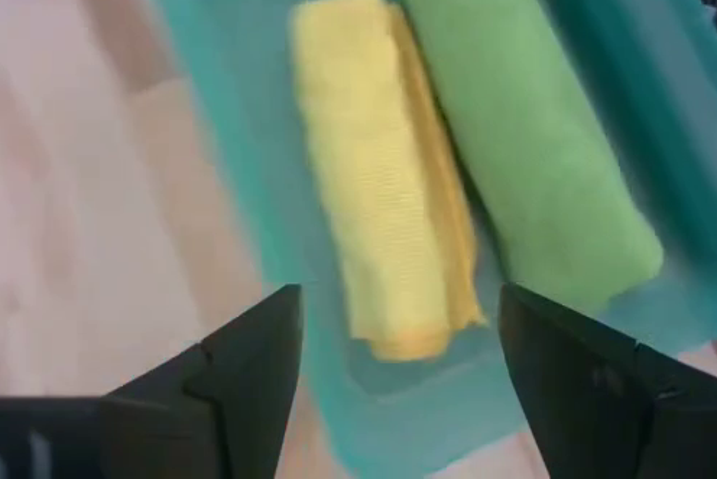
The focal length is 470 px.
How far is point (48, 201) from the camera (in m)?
0.225
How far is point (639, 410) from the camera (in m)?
0.061
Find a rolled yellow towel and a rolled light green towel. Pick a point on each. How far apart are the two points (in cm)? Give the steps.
Rolled yellow towel: at (385, 175), depth ~ 19.3 cm
Rolled light green towel: at (526, 130), depth ~ 19.2 cm
Difference in the image plane ~ 6.1 cm
Depth difference = 19.3 - 19.2 = 0.1 cm
Straight-line distance = sqrt(difference in the image plane**2 + depth difference**2) = sqrt(6.1**2 + 0.1**2) = 6.1 cm
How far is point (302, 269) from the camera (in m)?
0.225
